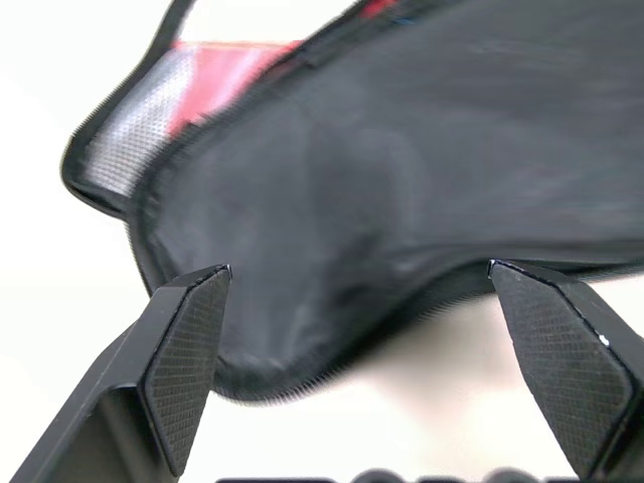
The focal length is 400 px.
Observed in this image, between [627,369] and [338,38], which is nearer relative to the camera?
[627,369]

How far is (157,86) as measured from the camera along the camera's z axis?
9.88 inches

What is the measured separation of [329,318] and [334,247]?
0.096 feet

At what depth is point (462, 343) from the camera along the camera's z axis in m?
0.126

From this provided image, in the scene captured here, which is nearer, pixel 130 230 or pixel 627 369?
pixel 627 369

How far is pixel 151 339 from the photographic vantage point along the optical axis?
66mm

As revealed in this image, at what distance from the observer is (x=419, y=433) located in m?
0.120

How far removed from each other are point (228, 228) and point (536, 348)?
0.438 ft

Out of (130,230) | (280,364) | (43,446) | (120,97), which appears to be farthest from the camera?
(120,97)

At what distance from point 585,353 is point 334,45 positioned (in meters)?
0.196

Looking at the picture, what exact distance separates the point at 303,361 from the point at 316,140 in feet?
0.334

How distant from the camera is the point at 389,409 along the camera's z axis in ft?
0.414

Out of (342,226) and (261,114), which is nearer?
(342,226)

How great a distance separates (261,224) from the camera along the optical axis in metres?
0.176

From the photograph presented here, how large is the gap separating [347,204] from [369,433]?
8.6 cm

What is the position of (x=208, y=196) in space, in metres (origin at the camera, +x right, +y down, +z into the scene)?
(-0.052, -0.022, 0.193)

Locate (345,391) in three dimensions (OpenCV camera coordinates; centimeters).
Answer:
(1.0, 5.0, 13.2)

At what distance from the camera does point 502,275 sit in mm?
99

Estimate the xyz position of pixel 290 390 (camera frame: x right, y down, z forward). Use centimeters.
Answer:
(-0.9, 5.3, 13.9)

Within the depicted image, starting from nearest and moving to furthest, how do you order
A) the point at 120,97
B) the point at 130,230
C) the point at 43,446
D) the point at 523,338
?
the point at 43,446, the point at 523,338, the point at 130,230, the point at 120,97

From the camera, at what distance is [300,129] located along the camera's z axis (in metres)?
0.195

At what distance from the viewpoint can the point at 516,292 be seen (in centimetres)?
9.2
